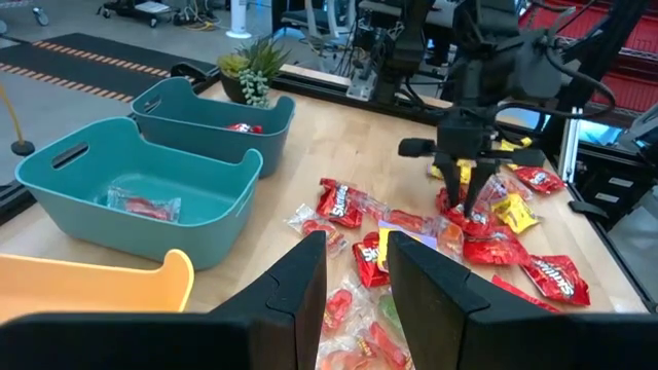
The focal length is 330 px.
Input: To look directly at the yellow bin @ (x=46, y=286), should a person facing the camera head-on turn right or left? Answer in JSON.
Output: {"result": "right"}
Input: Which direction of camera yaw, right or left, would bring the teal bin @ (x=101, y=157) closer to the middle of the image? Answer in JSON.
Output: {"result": "left"}
